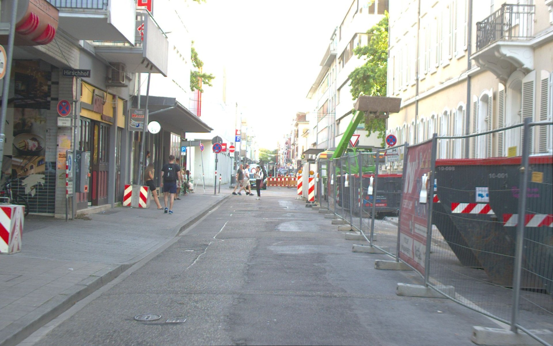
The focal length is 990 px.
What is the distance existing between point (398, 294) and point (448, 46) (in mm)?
28171

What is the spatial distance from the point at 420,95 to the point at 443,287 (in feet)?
112

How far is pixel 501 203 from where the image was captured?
1138cm

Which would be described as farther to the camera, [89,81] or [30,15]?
[89,81]

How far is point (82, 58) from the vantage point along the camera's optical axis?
24.5 metres

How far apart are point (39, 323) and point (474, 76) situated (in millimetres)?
26395

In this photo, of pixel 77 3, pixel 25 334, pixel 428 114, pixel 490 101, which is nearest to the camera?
pixel 25 334

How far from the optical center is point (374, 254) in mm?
19063

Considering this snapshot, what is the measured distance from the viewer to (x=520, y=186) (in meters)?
9.07

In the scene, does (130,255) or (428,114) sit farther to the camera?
(428,114)

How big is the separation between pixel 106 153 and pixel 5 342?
2145 centimetres

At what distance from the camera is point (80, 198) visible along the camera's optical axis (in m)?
24.4

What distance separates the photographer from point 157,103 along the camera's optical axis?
112 feet

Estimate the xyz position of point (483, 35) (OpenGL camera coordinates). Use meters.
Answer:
(7.02, 4.48, -33.12)

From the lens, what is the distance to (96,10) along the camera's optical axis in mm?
20841

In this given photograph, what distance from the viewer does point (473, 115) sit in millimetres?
33944

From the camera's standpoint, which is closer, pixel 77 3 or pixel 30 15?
pixel 30 15

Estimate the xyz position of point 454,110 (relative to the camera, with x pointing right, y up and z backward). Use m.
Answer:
(6.92, 2.27, -38.01)

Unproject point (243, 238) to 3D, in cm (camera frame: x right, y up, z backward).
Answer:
(-73, -162, -2323)

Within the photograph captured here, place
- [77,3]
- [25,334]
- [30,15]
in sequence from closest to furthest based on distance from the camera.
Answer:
[25,334]
[30,15]
[77,3]

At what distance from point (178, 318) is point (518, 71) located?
64.1ft

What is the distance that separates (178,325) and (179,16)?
3671 centimetres

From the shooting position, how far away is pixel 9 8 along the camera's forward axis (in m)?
17.7
